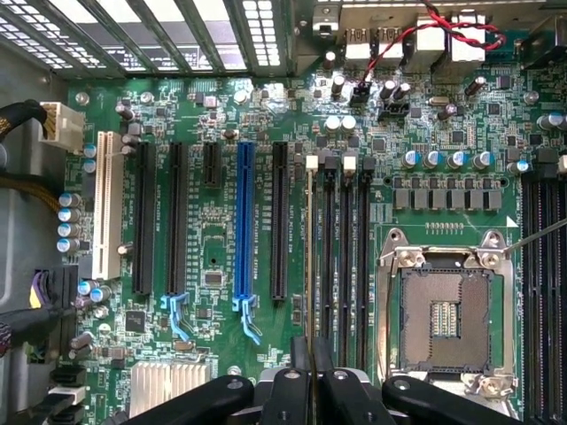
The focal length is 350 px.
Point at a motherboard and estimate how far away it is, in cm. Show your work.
Pixel: (252, 214)
Opposite edges: (59, 244), (520, 237)
Size in the image = sqrt((520 - 59)^2 + (244 - 237)^2) = 461 px
Actual size: about 27.1 cm
Distance from the camera = focal length * actual size / size in the image = 350 * 27.1 / 461 = 20.6 cm
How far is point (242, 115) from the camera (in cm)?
21.4
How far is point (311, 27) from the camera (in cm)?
19.4
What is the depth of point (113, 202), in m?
0.20
